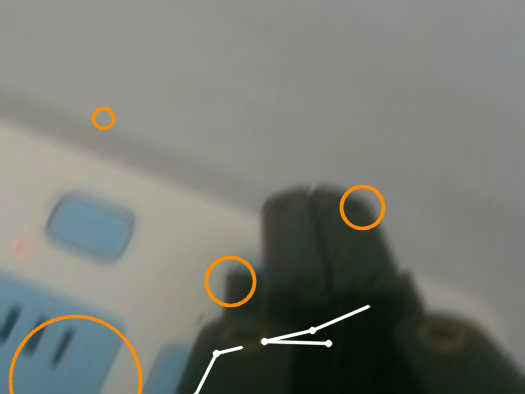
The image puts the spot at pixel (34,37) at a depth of 0.18 metres.
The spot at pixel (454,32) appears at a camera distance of 0.18 metres.
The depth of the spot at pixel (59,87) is 0.17 metres.
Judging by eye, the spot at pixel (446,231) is 0.16 metres from the camera.
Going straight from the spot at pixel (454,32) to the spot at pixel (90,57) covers 0.11 metres.
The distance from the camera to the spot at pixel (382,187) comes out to 0.16 metres.
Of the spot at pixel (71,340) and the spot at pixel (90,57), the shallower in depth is the spot at pixel (71,340).
